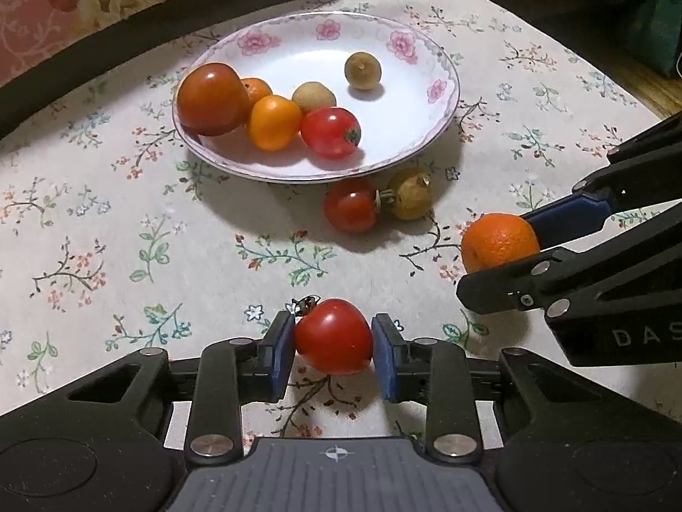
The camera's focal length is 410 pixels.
**Question:** Were the large tomato located at (213, 104) exchanged with an item placed at the very middle of the picture, in which direction, right or left, would the item be carried?
A. right B. left
**Answer:** B. left

**Question:** If image x increased to the left instead, would the x of the red tomato located at (332, 336) minus the x of the large tomato located at (213, 104) be positive or negative?
A. negative B. positive
**Answer:** A. negative

**Question:** With y pointing up, when moving the mouse from the large tomato located at (213, 104) to the red tomato located at (332, 336), is the vertical offset positive or negative?
A. negative B. positive
**Answer:** A. negative

